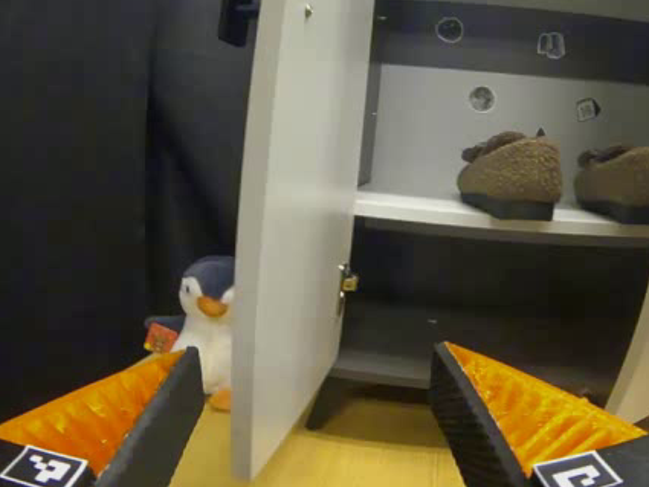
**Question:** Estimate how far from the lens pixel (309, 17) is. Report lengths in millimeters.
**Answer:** Around 222 mm.

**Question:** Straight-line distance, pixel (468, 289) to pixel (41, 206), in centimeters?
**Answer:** Somewhere around 68.2 cm.

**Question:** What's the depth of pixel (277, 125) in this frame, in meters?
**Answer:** It's roughly 0.207 m from the lens.

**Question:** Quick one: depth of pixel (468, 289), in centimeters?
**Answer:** I'd estimate 61.9 cm.

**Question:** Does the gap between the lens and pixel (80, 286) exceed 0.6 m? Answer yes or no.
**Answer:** Yes.

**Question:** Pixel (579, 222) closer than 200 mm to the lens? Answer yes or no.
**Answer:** No.

